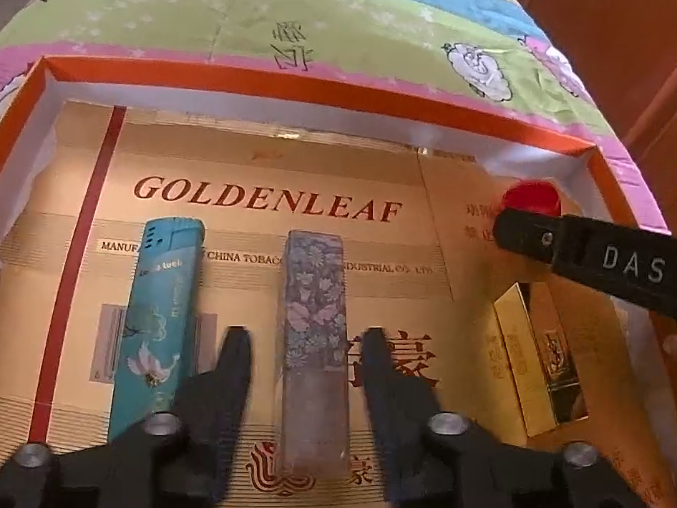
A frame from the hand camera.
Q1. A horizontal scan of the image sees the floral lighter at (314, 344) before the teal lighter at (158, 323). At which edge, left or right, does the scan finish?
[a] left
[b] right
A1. a

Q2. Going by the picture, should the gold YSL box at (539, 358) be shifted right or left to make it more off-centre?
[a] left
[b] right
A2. b

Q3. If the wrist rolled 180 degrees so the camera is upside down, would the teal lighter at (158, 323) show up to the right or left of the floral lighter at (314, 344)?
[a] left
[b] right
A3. b

